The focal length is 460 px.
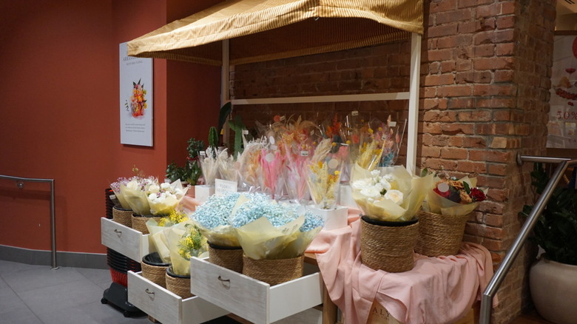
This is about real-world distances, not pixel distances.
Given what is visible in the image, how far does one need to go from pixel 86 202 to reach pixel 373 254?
3.32 m

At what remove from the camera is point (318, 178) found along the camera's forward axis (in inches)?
91.0

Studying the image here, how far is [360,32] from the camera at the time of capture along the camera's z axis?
117 inches

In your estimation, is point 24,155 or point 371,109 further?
point 24,155

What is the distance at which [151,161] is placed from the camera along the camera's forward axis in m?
3.87

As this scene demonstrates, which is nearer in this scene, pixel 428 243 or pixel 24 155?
pixel 428 243

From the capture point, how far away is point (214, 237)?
2023mm

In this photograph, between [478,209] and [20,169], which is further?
[20,169]

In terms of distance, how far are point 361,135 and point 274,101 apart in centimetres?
94

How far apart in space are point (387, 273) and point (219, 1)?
293 cm

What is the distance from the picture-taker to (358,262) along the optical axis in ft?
6.91

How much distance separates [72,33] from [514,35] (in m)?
3.80

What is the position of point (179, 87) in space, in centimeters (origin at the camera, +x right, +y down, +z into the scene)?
(-90, -61, 377)

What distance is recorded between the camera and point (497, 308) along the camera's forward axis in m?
2.45

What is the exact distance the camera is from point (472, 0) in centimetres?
242

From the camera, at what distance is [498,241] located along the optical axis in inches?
94.0

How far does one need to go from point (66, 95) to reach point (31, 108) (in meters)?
0.38

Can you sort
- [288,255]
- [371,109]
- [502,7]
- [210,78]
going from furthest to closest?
1. [210,78]
2. [371,109]
3. [502,7]
4. [288,255]

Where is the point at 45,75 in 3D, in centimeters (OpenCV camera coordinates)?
(-230, -82, 433)

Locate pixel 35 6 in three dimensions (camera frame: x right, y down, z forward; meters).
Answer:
(-2.38, -1.47, 4.30)

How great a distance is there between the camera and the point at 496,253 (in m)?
2.40

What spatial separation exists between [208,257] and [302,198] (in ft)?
1.98

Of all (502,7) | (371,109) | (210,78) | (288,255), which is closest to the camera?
(288,255)
